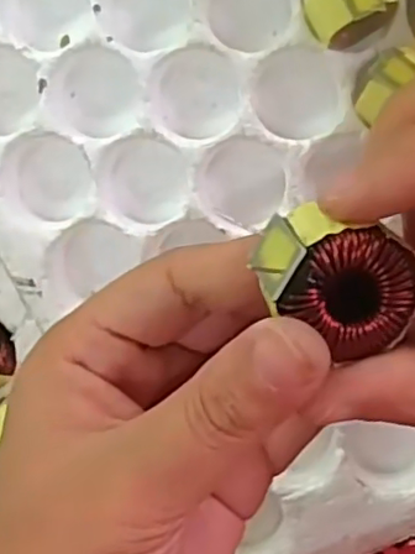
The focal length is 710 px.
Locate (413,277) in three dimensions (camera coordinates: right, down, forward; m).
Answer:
(0.042, 0.000, 0.145)

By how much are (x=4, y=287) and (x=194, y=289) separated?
12.8 cm

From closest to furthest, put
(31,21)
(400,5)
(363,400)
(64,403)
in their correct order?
(363,400), (64,403), (400,5), (31,21)

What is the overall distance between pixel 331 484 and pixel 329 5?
17.8 cm

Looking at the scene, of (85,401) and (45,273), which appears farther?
(45,273)

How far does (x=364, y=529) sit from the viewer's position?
283 millimetres

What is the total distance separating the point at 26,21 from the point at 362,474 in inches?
8.64

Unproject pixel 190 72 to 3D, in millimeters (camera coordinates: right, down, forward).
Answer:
(-7, -80, 273)

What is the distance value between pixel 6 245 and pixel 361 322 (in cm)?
16.9

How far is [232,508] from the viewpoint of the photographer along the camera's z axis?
0.191 m

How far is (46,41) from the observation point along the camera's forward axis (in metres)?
0.278

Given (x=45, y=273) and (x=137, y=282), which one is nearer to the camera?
(x=137, y=282)

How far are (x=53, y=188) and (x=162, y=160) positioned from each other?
48 millimetres

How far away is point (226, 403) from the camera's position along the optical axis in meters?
0.147

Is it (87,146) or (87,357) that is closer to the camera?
(87,357)

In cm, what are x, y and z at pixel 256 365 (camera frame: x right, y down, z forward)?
(1.0, 1.7, 14.3)

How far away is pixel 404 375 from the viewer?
0.477ft

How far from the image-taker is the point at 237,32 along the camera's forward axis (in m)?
0.270

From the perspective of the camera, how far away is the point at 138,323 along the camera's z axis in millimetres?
175

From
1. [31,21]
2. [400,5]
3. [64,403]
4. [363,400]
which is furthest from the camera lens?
[31,21]

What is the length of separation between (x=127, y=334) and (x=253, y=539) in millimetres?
164

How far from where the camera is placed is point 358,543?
11.23 inches

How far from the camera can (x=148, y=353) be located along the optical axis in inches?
7.13
